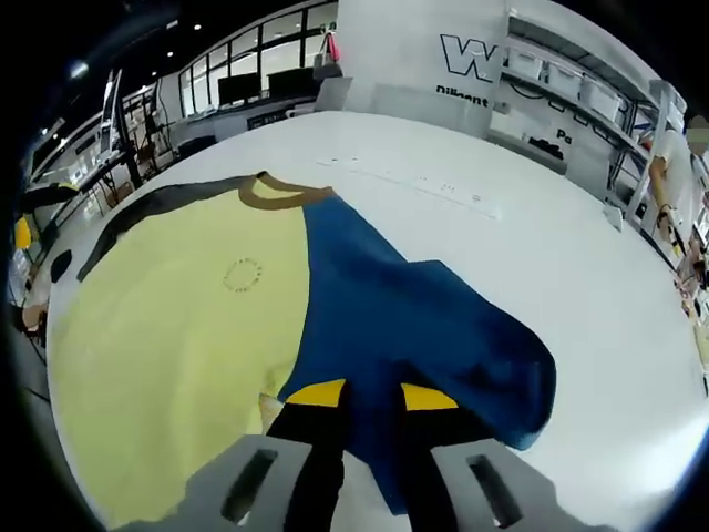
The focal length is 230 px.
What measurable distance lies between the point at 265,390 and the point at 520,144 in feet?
6.423

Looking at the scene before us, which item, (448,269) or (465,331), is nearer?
(465,331)

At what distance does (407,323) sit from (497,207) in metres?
0.242

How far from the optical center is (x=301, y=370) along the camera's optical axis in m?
0.121

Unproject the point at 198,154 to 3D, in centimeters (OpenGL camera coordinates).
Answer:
(-46.4, 33.8, -44.7)

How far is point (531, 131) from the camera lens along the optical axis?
1287mm

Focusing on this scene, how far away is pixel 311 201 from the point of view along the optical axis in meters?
0.240

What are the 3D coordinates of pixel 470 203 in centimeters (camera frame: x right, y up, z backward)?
(13.4, 9.8, -27.7)

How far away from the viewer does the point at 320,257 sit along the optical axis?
18.3 cm

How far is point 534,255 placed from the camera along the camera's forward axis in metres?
0.215

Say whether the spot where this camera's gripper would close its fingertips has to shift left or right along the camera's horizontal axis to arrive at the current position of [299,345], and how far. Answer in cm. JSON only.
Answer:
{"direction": "left", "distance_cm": 5.2}

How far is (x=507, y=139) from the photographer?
50.44 inches

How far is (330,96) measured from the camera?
5.277ft

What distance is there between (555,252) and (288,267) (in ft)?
0.999

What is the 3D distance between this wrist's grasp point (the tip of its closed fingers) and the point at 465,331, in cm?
5.7

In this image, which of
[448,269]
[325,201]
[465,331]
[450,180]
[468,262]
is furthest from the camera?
[450,180]

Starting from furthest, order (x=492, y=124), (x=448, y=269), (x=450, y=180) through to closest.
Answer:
1. (x=492, y=124)
2. (x=450, y=180)
3. (x=448, y=269)

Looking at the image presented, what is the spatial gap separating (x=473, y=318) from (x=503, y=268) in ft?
0.272

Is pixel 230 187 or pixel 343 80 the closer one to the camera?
pixel 230 187

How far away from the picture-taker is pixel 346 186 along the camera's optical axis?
28.1 centimetres

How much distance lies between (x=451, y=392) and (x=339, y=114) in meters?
0.964

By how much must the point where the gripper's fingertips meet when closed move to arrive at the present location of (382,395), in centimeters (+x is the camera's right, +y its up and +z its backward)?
(-0.4, -0.7, 1.4)

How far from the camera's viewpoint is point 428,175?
0.325 m

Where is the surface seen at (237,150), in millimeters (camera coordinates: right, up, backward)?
(-306, 299, -424)

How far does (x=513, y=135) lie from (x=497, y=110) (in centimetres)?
31.2

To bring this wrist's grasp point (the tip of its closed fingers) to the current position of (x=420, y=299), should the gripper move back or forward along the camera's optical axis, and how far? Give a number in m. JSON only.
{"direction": "forward", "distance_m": 0.029}

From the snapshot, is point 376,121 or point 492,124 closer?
point 376,121
